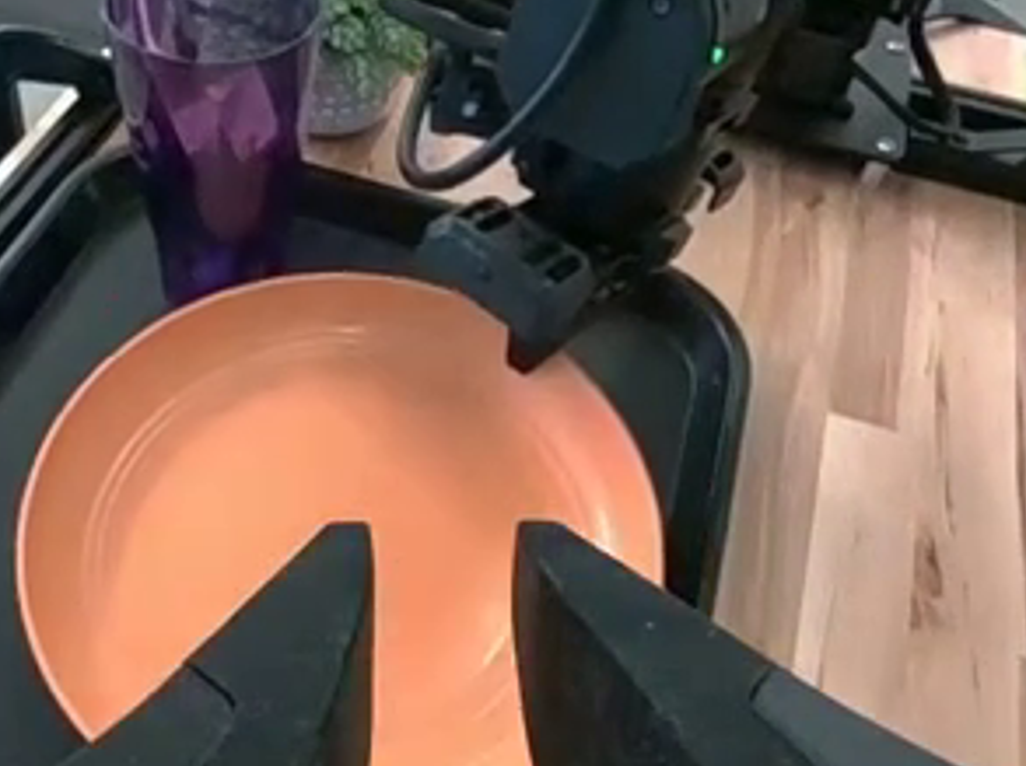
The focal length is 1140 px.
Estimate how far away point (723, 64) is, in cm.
34.0
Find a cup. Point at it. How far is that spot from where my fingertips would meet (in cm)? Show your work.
Where the fingertips would meet: at (456, 579), depth ≈ 11.0 cm
Cup: at (208, 5), depth ≈ 50.2 cm
Ahead = object depth − fingertip depth = 50.2 − 11.0 = 39.2 cm
Right of the fingertips ≈ -7.3 cm
Down from the fingertips ≈ -18.6 cm
Straight-line distance = √(ahead² + right² + down²) = √(39.2² + (-7.3)² + (-18.6)²) = 44.0 cm
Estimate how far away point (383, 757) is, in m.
0.422
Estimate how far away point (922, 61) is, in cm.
66.8
